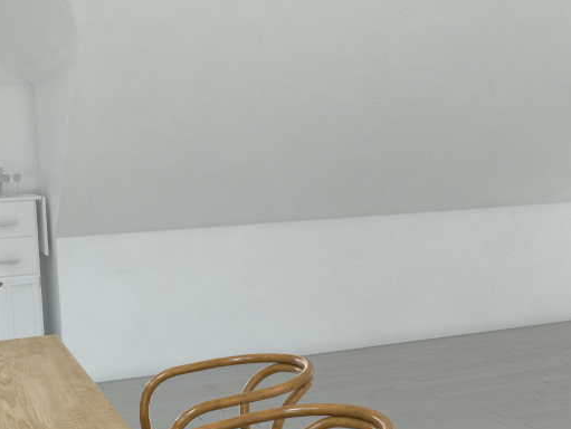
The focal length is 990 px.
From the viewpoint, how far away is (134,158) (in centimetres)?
563

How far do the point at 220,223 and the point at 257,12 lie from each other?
1.91m

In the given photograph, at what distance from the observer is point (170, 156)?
570 centimetres

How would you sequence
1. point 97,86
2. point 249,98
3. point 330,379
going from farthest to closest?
point 330,379 → point 249,98 → point 97,86

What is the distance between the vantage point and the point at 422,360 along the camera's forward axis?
6.32 meters

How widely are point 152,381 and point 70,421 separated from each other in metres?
0.96

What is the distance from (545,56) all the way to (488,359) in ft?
6.39

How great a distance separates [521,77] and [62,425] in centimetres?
424

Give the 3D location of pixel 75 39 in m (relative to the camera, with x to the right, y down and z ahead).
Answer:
(-0.98, -0.82, 4.78)

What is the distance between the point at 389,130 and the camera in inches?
235

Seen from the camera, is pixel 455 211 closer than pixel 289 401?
No

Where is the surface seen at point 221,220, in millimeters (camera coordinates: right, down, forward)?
(-401, 40, 6401)

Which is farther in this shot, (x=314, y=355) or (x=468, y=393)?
(x=314, y=355)

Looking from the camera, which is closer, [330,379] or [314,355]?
[330,379]

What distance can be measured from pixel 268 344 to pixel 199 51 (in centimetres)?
234

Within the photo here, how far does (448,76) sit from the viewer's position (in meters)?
5.64

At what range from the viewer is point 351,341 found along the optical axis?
680 centimetres

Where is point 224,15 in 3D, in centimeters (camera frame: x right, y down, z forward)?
(-29, -96, 482)

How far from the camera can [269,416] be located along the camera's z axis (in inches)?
102

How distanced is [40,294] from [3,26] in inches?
66.1

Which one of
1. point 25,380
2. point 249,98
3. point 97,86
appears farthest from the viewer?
point 249,98

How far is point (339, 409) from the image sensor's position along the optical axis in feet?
8.35

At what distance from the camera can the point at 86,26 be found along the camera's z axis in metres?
4.69
